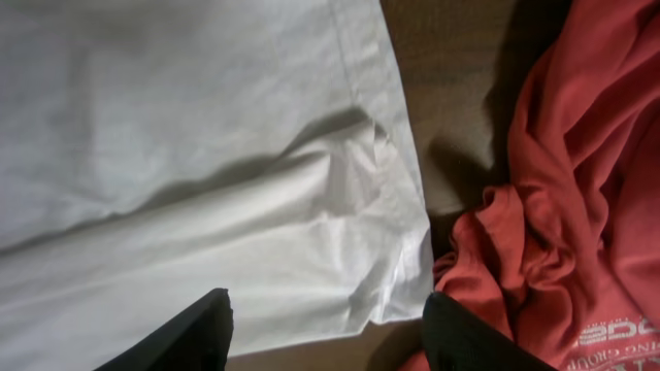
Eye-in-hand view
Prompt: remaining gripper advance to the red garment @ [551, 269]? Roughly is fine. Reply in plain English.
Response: Along where the gripper points, the separation between its tips and the red garment @ [551, 269] is 3 inches.

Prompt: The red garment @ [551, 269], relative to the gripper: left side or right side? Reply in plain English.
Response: For alignment with the red garment @ [551, 269], the direction of travel is right.

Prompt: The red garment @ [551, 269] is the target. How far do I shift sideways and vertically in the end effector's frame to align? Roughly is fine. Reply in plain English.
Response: The alignment correction needed for the red garment @ [551, 269] in the gripper frame is 5 inches to the right and 2 inches down.

